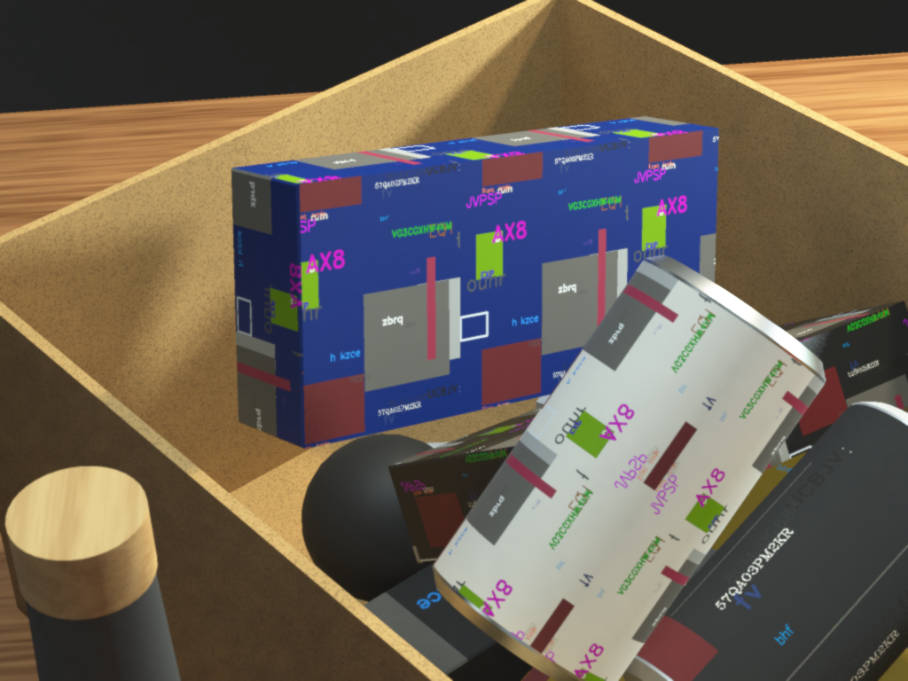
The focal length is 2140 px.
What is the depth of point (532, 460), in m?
0.632
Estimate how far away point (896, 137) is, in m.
1.120
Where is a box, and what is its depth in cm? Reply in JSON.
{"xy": [450, 268], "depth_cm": 70.1}
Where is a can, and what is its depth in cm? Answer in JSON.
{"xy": [627, 474], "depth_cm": 61.7}
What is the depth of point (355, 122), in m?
0.861
